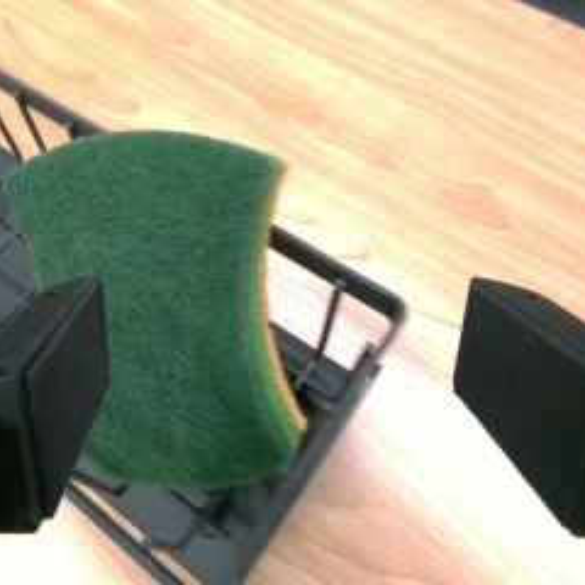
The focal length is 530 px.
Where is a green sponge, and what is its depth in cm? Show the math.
Location: (142, 205)
Edge pixels: (139, 133), (170, 485)
Size in pixels = √((170 − 139)² + (485 − 133)²) = 353 px
Real size ≈ 9.6 cm
Depth = focal length × real size / size in pixels = 530 × 9.6 / 353 = 14.4 cm
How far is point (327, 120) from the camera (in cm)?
31.3
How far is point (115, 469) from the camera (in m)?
0.153
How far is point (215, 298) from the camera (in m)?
0.136
